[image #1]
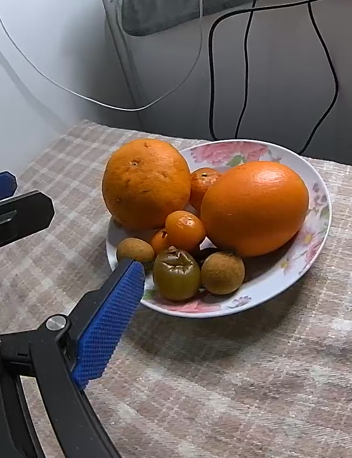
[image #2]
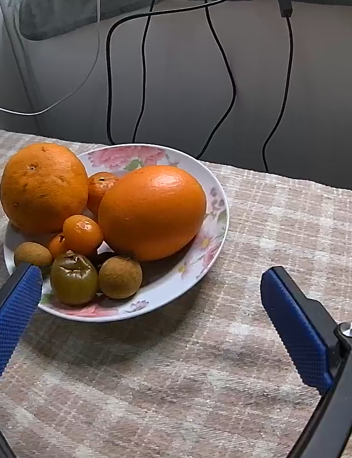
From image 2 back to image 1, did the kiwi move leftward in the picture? no
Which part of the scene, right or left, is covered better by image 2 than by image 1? right
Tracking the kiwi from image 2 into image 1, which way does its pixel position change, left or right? right
